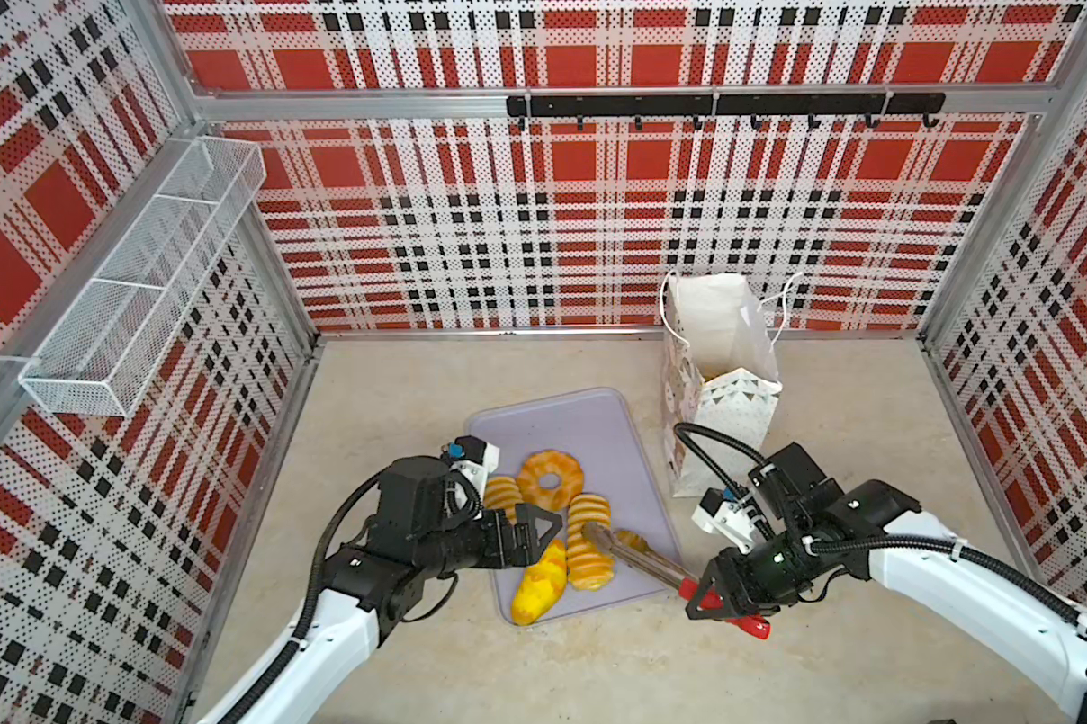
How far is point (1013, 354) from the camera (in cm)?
104.6
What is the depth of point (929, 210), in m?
1.075
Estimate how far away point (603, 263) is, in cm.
118.0
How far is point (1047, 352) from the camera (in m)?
0.967
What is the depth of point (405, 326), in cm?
128.0
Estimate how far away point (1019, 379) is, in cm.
103.2
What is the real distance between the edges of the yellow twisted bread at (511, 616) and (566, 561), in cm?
10.3
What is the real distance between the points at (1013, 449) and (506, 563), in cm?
83.4
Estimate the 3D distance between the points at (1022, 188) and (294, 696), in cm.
113.2
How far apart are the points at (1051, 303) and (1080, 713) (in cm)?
70.3
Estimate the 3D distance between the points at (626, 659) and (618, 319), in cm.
65.0
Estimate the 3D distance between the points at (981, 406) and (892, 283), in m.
0.263
